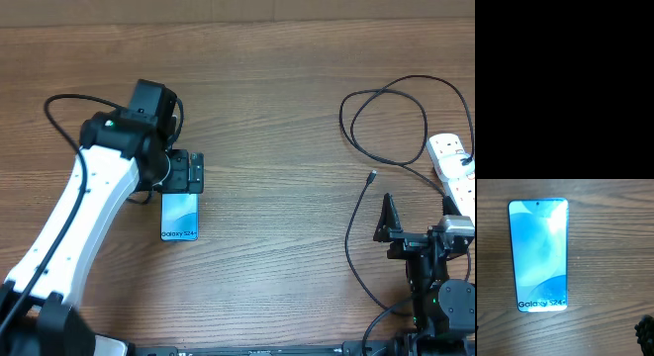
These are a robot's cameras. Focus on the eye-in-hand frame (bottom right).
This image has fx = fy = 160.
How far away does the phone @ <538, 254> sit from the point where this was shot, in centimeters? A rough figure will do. 22 cm
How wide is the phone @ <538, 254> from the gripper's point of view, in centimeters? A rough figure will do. 7 cm
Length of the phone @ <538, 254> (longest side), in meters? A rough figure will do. 0.16 m
